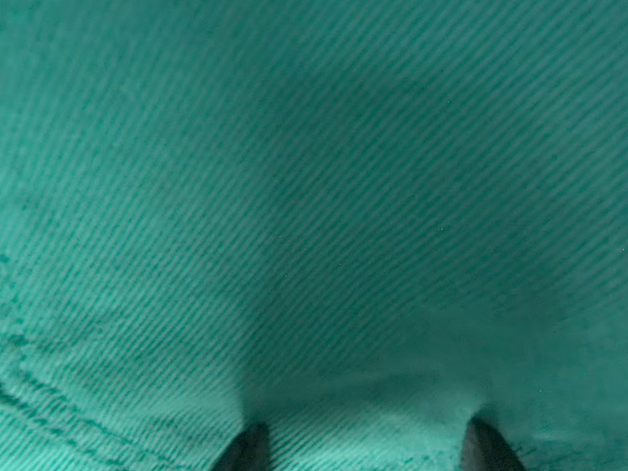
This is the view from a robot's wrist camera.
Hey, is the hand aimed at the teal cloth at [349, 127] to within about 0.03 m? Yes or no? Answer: no
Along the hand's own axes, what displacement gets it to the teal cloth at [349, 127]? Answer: left: 0.003 m, up: 0.064 m and forward: 0.011 m
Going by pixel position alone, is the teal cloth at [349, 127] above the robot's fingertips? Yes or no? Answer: yes
